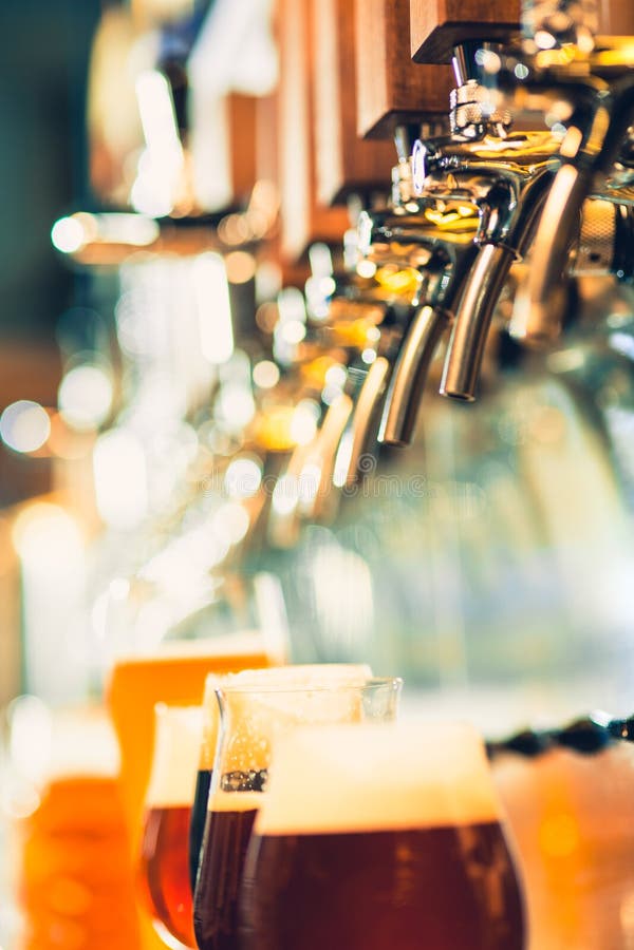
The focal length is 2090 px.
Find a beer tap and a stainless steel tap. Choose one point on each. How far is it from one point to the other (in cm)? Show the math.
Beer tap: pixel (495, 195), depth ≈ 76.6 cm
Stainless steel tap: pixel (436, 292), depth ≈ 84.4 cm
Difference across the image ≈ 3.4 cm
Depth difference = 84.4 - 76.6 = 7.8 cm
Total distance = √(difference across the image² + depth difference²) = √(3.4² + 7.8²) = 8.5 cm
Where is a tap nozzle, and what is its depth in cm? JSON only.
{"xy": [474, 322], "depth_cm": 73.6}
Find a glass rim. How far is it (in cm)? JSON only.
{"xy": [313, 687], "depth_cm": 71.8}
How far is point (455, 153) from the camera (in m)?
0.759
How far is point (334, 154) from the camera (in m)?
1.054
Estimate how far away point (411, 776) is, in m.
0.645
